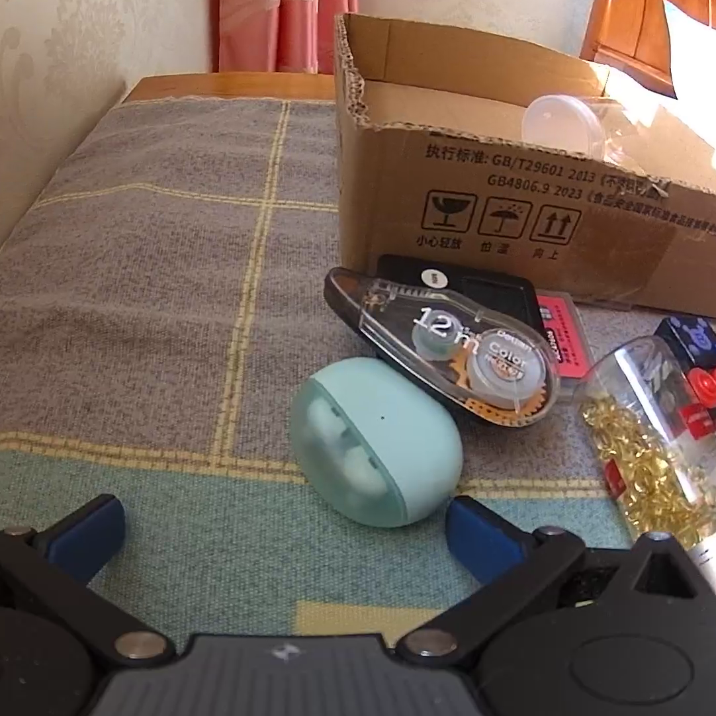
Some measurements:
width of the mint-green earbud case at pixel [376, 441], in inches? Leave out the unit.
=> 2.2
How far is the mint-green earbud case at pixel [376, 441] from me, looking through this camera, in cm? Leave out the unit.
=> 13.9
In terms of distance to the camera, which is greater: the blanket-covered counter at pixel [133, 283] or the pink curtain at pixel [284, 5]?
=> pink curtain
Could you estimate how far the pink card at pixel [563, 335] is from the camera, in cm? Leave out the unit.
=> 18.7
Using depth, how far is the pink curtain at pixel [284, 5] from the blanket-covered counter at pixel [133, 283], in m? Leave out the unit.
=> 0.725
